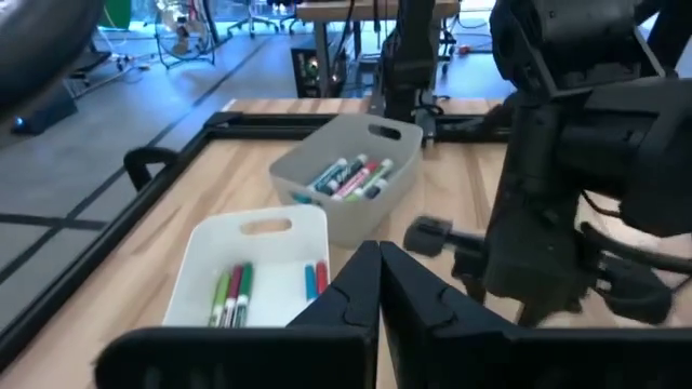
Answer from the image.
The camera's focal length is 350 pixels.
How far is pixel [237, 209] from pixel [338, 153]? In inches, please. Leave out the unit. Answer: 7.1
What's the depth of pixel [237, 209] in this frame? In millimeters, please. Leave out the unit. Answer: 518
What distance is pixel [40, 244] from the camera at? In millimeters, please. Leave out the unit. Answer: 1782
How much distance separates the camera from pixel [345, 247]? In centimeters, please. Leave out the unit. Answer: 43.7
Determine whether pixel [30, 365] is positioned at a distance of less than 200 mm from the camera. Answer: no
